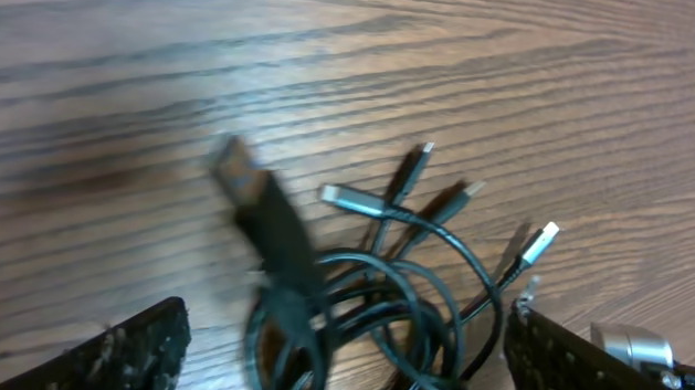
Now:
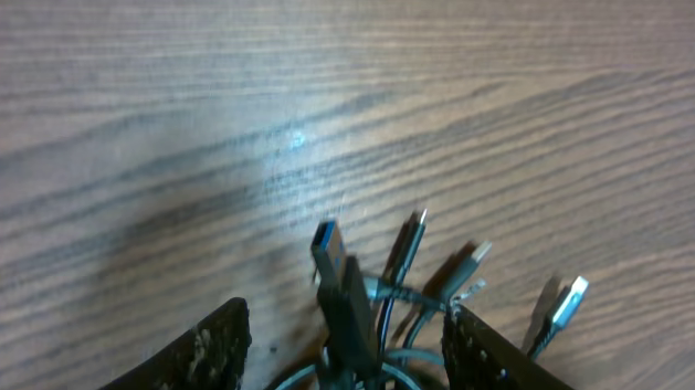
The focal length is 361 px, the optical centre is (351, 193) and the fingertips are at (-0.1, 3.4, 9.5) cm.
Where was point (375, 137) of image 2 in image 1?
[392, 61]
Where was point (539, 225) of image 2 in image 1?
[524, 173]
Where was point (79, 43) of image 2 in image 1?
out of view
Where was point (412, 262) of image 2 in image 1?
[413, 189]
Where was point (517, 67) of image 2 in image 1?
[532, 16]
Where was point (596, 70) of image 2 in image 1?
[598, 33]
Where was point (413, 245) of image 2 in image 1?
[414, 174]
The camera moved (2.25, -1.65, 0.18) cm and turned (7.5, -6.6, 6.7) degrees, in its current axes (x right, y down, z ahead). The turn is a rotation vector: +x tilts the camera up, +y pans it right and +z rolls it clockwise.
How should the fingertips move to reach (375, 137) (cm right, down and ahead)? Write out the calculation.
In image 1: (392, 61)
Lens distortion: small
With the camera's turn undone = (392, 61) rotated by (-7.5, 6.6, -6.7) degrees = (420, 104)
Shift in x = 420 - 375 = 45 px
Pixels from centre = 420 - 351 = 69 px
Depth = (focal length * move right - pixels from centre * move ahead) / shift = (361 * 2.25 - 69 * 0.18) / 45 = (812.25 - 12.42) / 45 = 799.83 / 45 = 17.8 cm
Right of the camera = (x - centre x) * depth / focal length = (375 - 351) * 17.8 / 361 = 1.2 cm
Down from the camera = (y - centre y) * depth / focal length = (137 - 193) * 17.8 / 361 = -2.8 cm
Offset = (right, down, depth) - fingertips = (1.2, -2.8, 17.8) - (-0.1, 3.4, 9.5) = (1.3, -6.2, 8.3) cm
Between the fingers? no
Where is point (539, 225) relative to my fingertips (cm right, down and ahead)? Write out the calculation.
In image 1: (524, 173)
Lens distortion: small
With the camera's turn undone = (524, 173) rotated by (-7.5, 6.6, -6.7) degrees = (577, 197)
Shift in x = 577 - 539 = 38 px
Pixels from centre = 577 - 351 = 226 px
Depth = (focal length * move right - pixels from centre * move ahead) / shift = (361 * 2.25 - 226 * 0.18) / 38 = (812.25 - 40.68) / 38 = 771.57 / 38 = 20.3 cm
Right of the camera ≈ 10.7 cm
Down from the camera ≈ 1.9 cm
Offset = (right, down, depth) - fingertips = (10.7, 1.9, 20.3) - (-0.1, 3.4, 9.5) = (10.8, -1.5, 10.8) cm
Between the fingers? no
